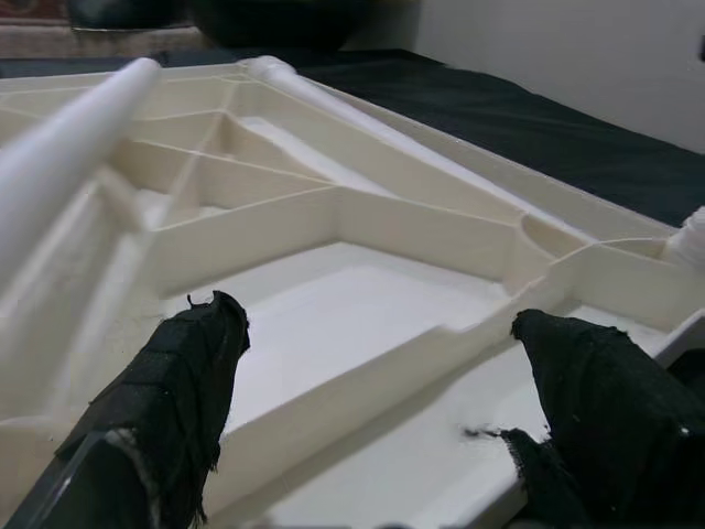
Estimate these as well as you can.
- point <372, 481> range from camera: 14 cm
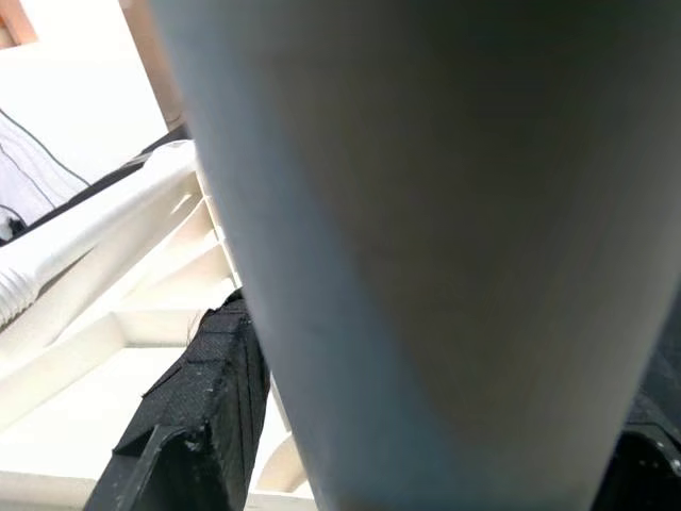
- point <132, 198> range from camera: 45 cm
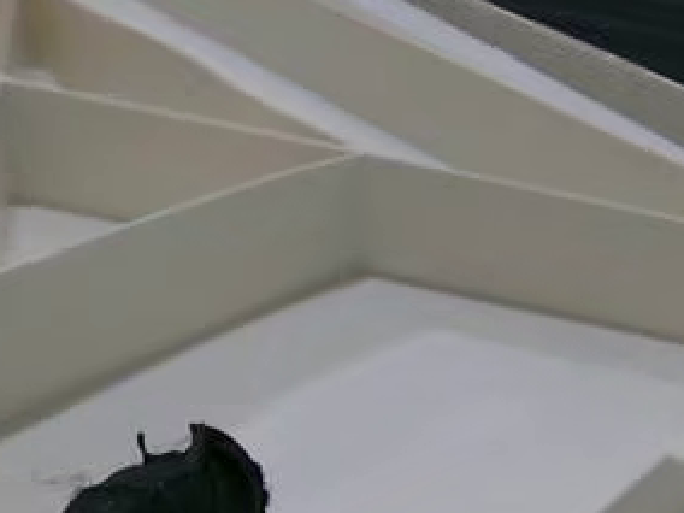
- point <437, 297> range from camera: 25 cm
